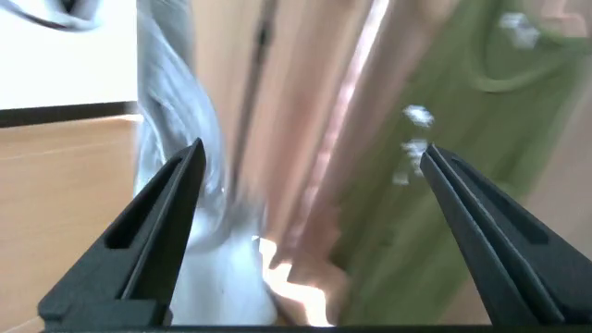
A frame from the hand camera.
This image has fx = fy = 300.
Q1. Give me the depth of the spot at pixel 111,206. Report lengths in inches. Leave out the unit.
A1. 47.0

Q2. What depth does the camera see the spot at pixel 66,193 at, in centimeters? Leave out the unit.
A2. 120.9

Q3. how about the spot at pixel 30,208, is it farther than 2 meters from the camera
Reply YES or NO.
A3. NO.

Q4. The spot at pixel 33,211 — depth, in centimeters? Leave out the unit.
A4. 111.2

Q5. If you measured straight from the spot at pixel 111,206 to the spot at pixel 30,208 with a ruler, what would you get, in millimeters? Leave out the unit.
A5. 277

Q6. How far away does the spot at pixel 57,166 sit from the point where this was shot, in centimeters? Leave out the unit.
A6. 132.2

